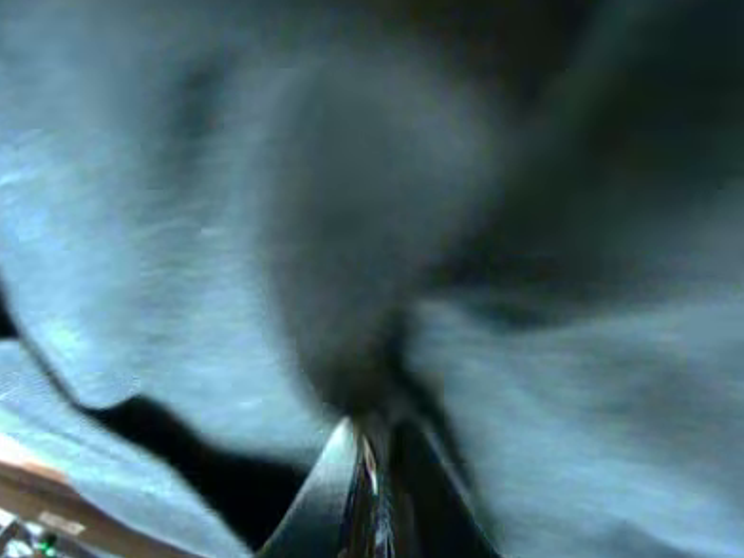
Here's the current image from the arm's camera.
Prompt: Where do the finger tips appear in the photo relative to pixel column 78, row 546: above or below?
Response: Above

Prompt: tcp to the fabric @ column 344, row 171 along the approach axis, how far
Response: 0.030 m

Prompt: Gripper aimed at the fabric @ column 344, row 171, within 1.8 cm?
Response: No

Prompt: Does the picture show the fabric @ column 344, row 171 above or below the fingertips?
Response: Above

